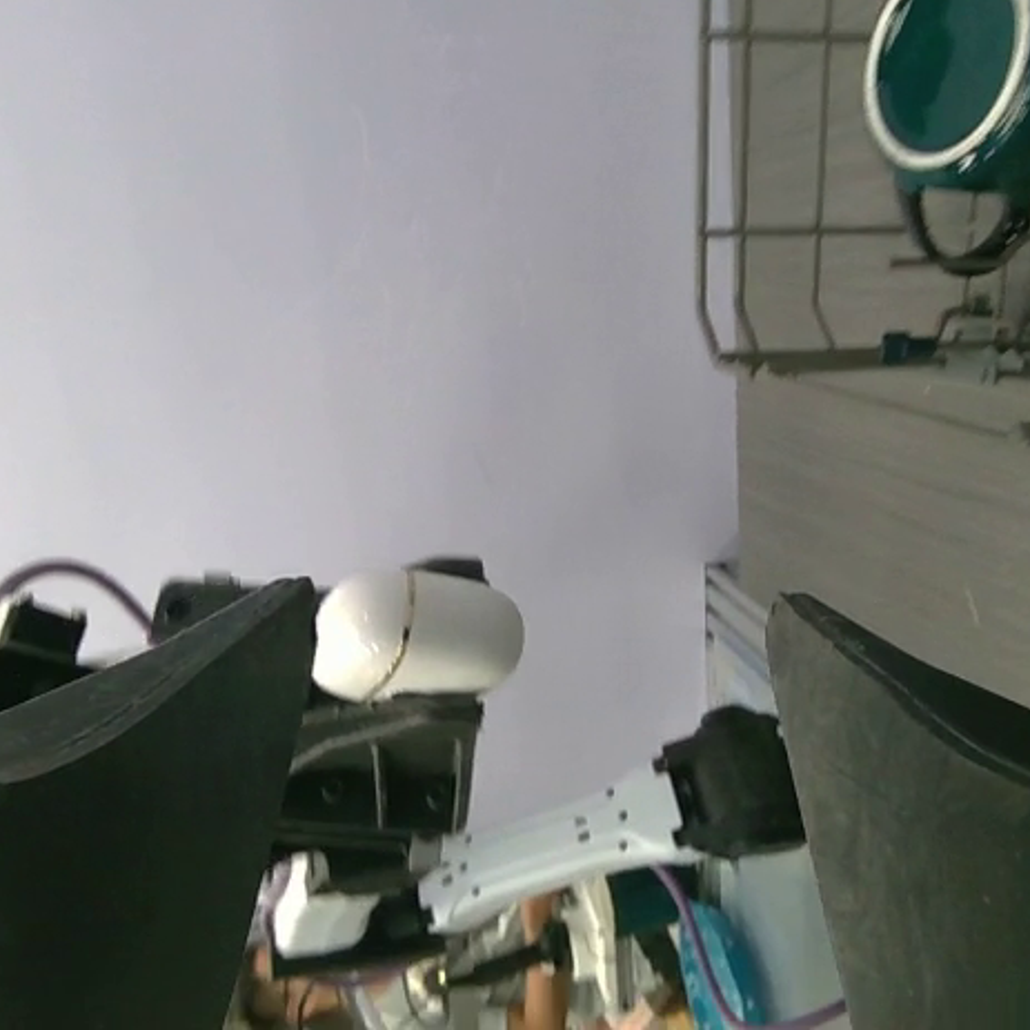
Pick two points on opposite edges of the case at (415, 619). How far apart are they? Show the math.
True size ≈ 2.6 cm
Edges: (411, 568), (421, 692)
Apparent size = √((421 − 411)² + (692 − 568)²) = 124 px
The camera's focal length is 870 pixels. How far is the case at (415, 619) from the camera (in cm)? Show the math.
Distance from the camera = focal length × true size / apparent size = 870 × 2.6 / 124 = 18.2 cm
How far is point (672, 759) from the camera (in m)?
0.567
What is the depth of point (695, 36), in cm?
75.7
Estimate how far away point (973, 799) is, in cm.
7.1
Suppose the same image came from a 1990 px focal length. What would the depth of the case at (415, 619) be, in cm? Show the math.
Distance from the camera = focal length × true size / apparent size = 1990 × 2.6 / 124 = 41.7 cm
